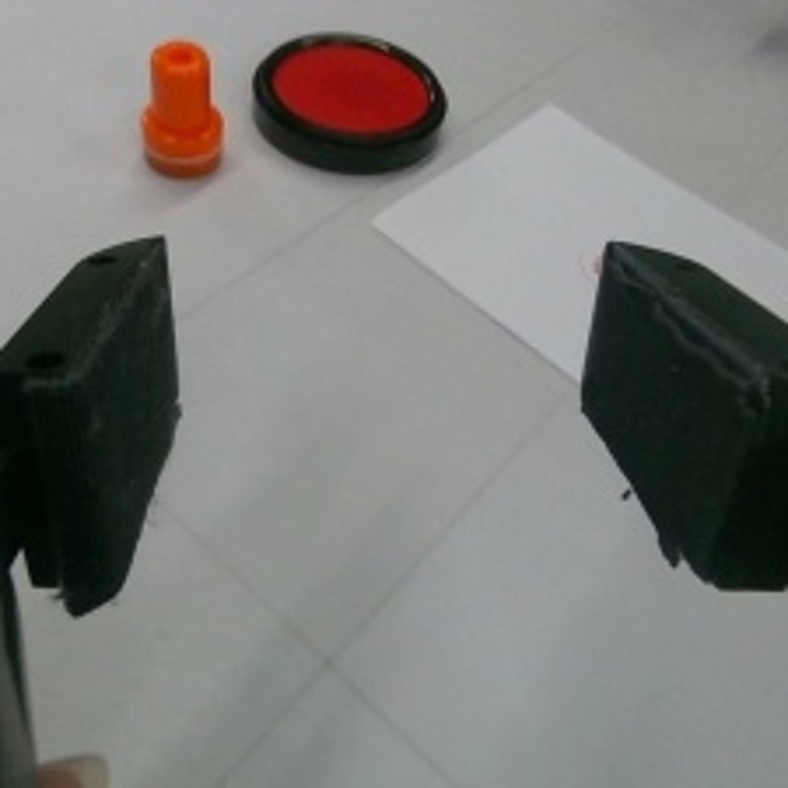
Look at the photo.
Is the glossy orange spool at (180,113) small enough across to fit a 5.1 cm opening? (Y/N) Y
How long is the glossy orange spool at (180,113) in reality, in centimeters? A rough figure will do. It's about 4 cm long.
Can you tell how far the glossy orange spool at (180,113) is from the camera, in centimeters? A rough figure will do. Close to 23 cm.
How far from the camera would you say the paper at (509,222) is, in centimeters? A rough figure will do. Its depth is about 25 cm.
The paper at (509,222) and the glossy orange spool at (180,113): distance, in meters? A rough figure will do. I'd say 0.11 m.
